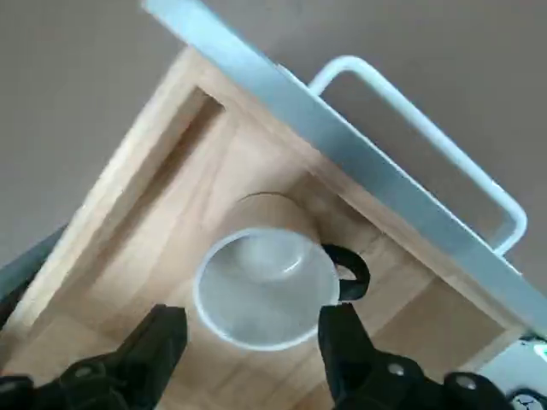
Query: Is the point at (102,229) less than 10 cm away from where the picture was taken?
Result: no
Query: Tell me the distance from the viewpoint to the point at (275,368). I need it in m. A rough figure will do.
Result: 0.35 m
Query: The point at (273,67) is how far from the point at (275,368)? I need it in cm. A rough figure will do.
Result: 31 cm
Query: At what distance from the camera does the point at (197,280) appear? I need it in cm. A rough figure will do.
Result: 21 cm
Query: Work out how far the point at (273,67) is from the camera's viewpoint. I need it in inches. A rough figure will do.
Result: 5 in
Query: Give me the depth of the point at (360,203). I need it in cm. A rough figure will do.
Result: 20 cm
